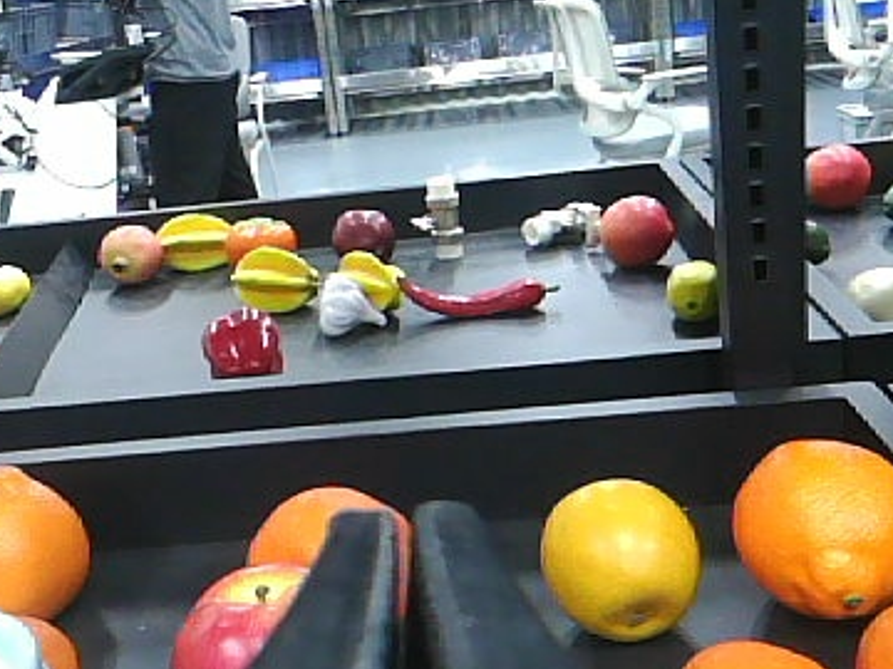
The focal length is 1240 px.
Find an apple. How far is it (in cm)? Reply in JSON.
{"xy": [633, 229], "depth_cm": 129.9}
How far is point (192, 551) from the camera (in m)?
0.84
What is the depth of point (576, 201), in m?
1.54
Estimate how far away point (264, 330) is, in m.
1.11
